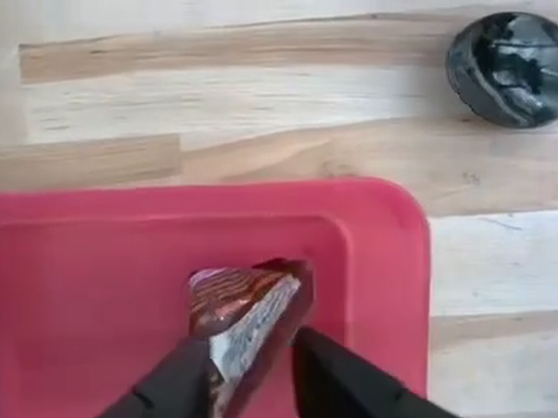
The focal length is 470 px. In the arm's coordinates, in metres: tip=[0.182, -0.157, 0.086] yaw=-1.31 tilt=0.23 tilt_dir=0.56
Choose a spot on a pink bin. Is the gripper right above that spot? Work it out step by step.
Pink bin: at (132, 203)
Spot straight below the gripper: (248, 277)
Gap right in the picture ≈ -0.051 m
Gap up in the picture ≈ 0.033 m
Picture right, in the arm's axes = (cos(yaw), sin(yaw)) = (cos(-1.31), sin(-1.31)) = (0.258, -0.966)
Picture up, in the arm's axes = (-sin(yaw), cos(yaw)) = (0.966, 0.258)
Move = gap right × picture right + gap up × picture up = -0.051 × (0.258, -0.966) + 0.033 × (0.966, 0.258) = (0.019, 0.058) m
Goal = tip + move = (0.182, -0.157) + (0.019, 0.058) = (0.201, -0.099) m
Length of the move = √(0.019² + 0.058²) = 0.061 m
Lined up (within 0.02 m)? 0.061 ≥ 0.02, so no
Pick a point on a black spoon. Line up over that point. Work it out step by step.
Black spoon: at (509, 65)
Spot straight below the gripper: (248, 277)
Gap right in the picture ≈ 0.093 m
Gap up in the picture ≈ 0.083 m
Picture right, in the arm's axes = (cos(yaw), sin(yaw)) = (cos(-1.31), sin(-1.31)) = (0.258, -0.966)
Picture up, in the arm's axes = (-sin(yaw), cos(yaw)) = (0.966, 0.258)
Move = gap right × picture right + gap up × picture up = 0.093 × (0.258, -0.966) + 0.083 × (0.966, 0.258) = (0.104, -0.068) m
Goal = tip + move = (0.182, -0.157) + (0.104, -0.068) = (0.286, -0.225) m
Length of the move = √(0.104² + (-0.068)²) = 0.124 m
Already lined up (within 0.02 m)? 0.124 ≥ 0.02, so no
